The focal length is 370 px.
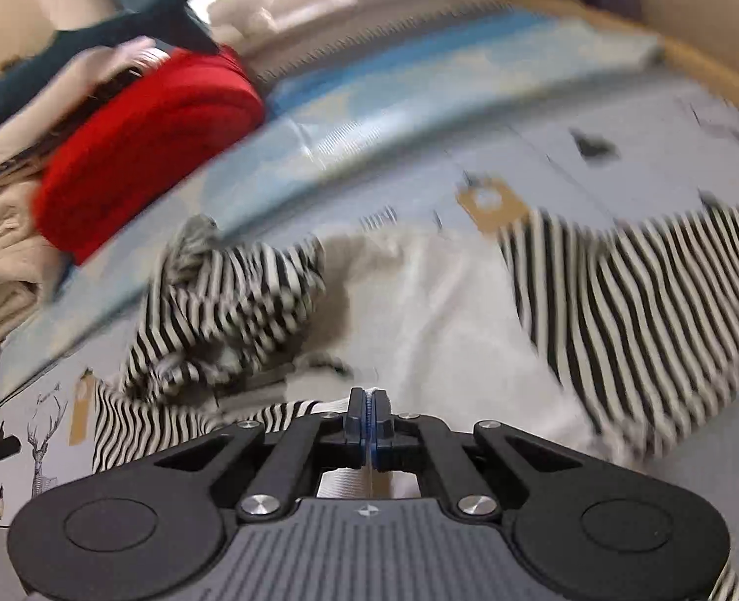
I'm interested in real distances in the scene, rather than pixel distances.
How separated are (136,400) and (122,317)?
0.226m

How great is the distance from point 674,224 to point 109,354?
745 mm

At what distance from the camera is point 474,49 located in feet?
2.107

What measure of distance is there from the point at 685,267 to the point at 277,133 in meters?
0.667

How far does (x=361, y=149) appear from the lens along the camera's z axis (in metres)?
0.504

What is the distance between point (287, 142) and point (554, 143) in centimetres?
43.1

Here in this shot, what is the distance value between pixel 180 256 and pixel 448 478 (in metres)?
0.407

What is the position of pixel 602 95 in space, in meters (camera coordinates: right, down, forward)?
(0.373, -0.336, 0.442)

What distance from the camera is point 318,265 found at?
1.037 feet

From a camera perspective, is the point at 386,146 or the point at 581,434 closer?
the point at 581,434

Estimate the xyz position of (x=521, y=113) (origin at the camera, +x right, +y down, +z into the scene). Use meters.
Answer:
(0.222, -0.279, 0.463)

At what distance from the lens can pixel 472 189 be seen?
0.398 m

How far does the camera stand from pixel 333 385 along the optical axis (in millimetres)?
297

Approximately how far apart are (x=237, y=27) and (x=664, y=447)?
129.2cm

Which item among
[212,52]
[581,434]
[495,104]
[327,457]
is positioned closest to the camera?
[327,457]

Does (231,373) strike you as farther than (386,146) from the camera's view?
No

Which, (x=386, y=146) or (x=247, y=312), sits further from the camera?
(x=386, y=146)

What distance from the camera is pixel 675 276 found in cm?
25.0

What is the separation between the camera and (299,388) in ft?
0.995

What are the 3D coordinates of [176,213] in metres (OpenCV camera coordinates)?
(-0.352, -0.160, 0.595)

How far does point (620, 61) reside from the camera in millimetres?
483

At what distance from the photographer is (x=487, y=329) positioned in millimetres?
286

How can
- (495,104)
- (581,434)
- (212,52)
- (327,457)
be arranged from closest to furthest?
(327,457)
(581,434)
(495,104)
(212,52)
